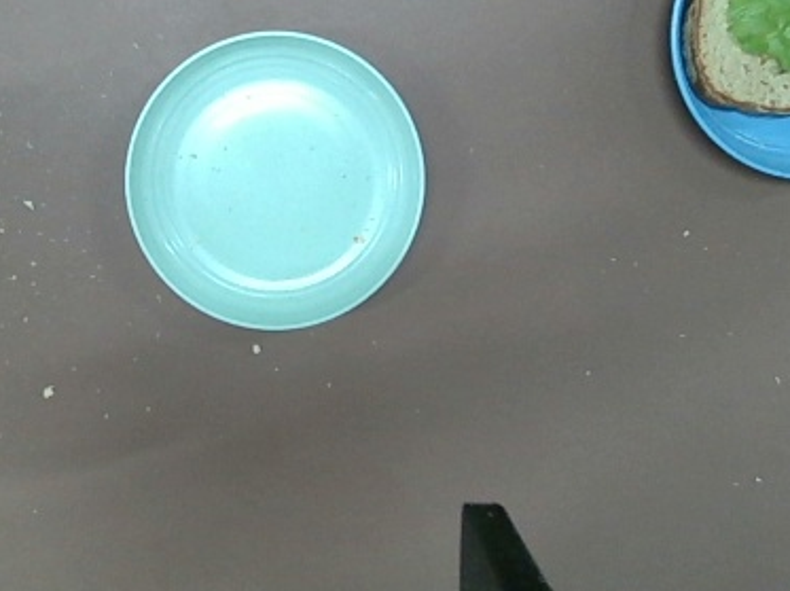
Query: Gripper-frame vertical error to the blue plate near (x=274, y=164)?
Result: Up by 2.3 in.
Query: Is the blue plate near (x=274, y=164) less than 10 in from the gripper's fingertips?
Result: No.
